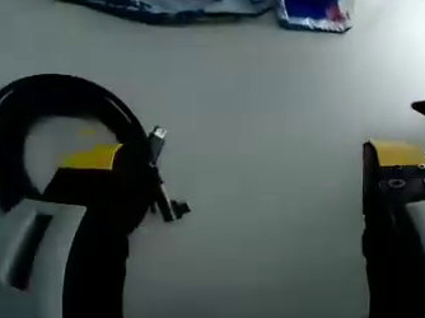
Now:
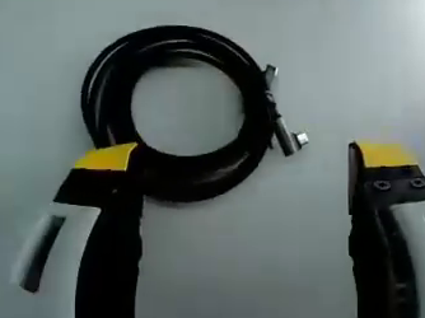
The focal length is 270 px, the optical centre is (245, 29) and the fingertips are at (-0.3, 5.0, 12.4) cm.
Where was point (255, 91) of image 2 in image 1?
[136, 156]
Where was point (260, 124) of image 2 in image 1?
[138, 190]
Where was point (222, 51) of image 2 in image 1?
[107, 108]
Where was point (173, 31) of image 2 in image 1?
[60, 81]
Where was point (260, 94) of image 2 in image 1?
[142, 159]
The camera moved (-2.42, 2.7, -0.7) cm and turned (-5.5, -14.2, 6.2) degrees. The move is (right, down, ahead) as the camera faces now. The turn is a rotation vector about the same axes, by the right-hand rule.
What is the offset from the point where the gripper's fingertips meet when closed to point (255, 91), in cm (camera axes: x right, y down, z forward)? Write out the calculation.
Match in image 1: (136, 156)
Lens distortion: too large to triangulate
Estimated depth: about 15.7 cm
Right of the camera = (x - centre x) * depth / focal length = (255 - 245) * 15.7 / 270 = 0.6 cm
Down from the camera = (y - centre y) * depth / focal length = (91 - 29) * 15.7 / 270 = 3.6 cm
From the fingertips = (right, down, depth) - fingertips = (0.6, 3.6, 15.7) - (-0.3, 5.0, 12.4) = (0.9, -1.4, 3.3) cm
Would closing now pinch that exact spot? no
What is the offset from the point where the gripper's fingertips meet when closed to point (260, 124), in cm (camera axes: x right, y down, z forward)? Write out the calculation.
Match in image 1: (138, 190)
Lens distortion: too large to triangulate
Estimated depth: about 14.5 cm
Right of the camera: about 0.8 cm
Down from the camera: about 5.3 cm
From the fingertips = (right, down, depth) - fingertips = (0.8, 5.3, 14.5) - (-0.3, 5.0, 12.4) = (1.1, 0.3, 2.1) cm
Would closing now pinch that exact spot? no
